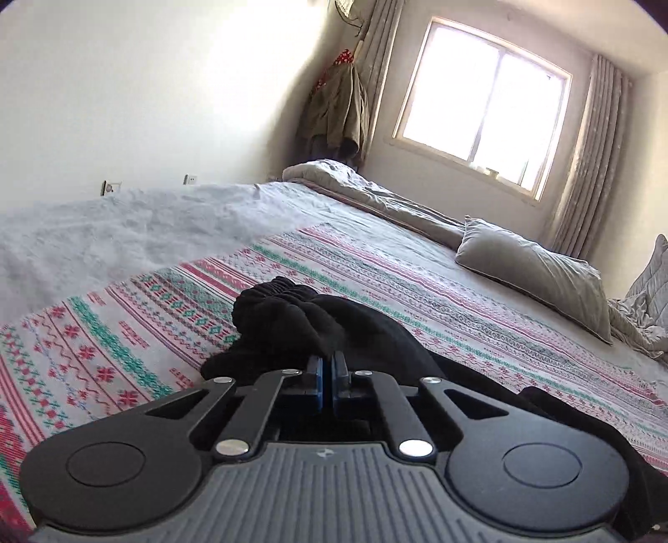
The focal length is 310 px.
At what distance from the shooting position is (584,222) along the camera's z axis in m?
1.868

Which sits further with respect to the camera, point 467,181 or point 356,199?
point 467,181

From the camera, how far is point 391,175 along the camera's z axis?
245.6 centimetres

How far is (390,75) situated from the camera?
85.46 inches

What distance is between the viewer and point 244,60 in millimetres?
1349

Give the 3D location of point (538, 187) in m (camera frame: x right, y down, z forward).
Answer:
(1.836, -0.832, 2.099)

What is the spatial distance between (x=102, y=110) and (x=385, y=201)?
123.0cm

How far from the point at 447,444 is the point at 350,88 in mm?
2473

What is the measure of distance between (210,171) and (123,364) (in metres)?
1.639

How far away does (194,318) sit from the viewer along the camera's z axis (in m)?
0.300

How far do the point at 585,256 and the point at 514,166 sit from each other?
1013mm

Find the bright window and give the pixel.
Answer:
(480, 109)

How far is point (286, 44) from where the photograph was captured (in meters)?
1.565

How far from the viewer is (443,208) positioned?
2.387m

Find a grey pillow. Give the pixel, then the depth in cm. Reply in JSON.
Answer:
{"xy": [535, 272], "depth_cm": 81.4}

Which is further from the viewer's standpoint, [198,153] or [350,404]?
[198,153]

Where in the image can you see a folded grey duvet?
(376,196)

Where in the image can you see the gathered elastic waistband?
(276, 299)

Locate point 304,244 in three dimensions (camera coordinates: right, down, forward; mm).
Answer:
(-39, -74, 581)

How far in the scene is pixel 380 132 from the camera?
2.381 meters

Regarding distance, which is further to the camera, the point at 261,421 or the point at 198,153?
the point at 198,153
